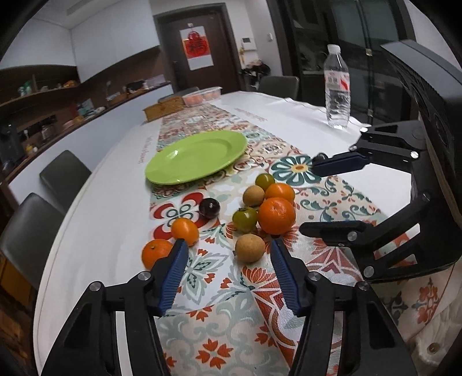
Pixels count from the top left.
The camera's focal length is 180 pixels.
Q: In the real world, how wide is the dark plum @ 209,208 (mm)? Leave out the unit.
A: 26
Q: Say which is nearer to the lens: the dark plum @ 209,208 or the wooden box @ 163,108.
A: dark plum
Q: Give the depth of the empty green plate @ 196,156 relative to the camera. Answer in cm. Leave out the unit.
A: 36.8
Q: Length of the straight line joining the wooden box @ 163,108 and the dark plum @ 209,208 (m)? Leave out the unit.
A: 1.017
